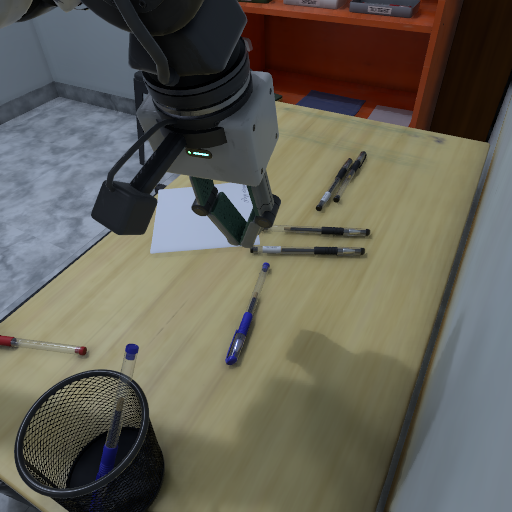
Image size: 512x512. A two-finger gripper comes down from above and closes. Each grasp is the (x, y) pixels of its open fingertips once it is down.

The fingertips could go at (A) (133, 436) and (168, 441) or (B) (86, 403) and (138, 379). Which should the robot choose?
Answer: A

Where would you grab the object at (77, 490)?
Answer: [[125, 417], [157, 392]]

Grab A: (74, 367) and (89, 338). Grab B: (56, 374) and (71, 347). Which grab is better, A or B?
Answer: A

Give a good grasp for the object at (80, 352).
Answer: [[76, 364], [86, 341]]

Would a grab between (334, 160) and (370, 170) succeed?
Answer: Yes

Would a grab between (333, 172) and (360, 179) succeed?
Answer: Yes

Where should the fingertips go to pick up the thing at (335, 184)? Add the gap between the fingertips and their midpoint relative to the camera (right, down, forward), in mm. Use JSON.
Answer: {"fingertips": [[332, 174], [358, 180]], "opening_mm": 45, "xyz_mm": [146, -128, 692]}

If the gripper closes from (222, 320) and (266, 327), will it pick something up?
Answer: Yes

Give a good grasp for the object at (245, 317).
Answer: [[227, 323], [259, 329]]

